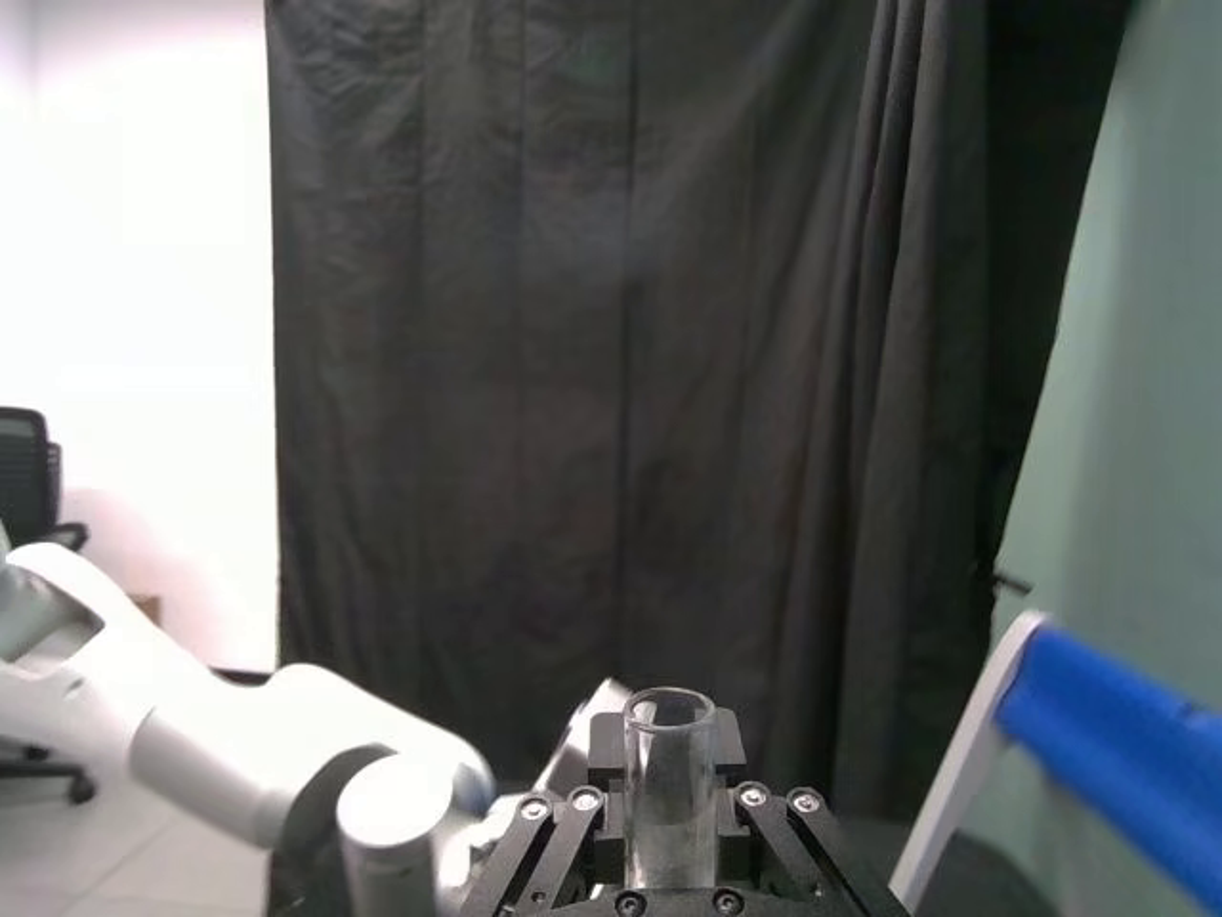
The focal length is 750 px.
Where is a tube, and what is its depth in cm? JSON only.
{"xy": [663, 830], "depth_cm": 14.3}
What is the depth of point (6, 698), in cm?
45.3
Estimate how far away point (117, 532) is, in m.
2.397
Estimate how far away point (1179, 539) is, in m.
0.884
